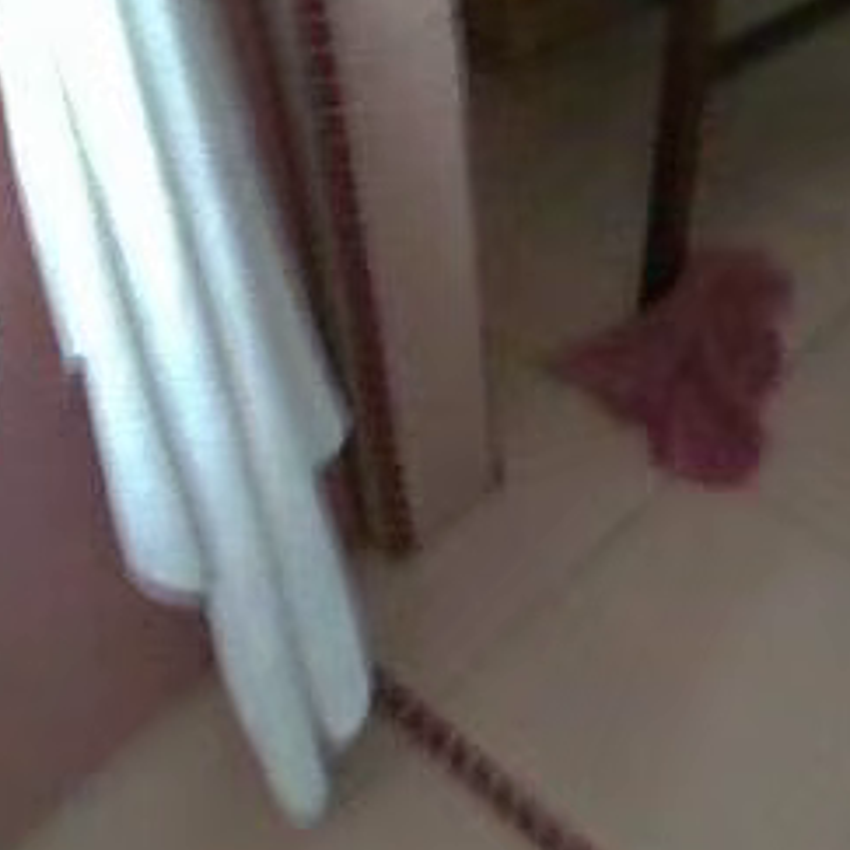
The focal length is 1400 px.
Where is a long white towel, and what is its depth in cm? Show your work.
Position in the image: (176, 295)
Endpoints: (11, 143), (232, 76)
Span in the image = sqrt((232 - 11)^2 + (143 - 76)^2) = 231 px
Physical span: about 9.9 cm
Depth = focal length * physical span / span in the image = 1400 * 9.9 / 231 = 60.0 cm
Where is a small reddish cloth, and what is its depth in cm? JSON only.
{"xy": [687, 372], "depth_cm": 111.7}
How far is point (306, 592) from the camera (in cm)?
77.0
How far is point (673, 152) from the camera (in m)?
1.068
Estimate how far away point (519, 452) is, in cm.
110.2
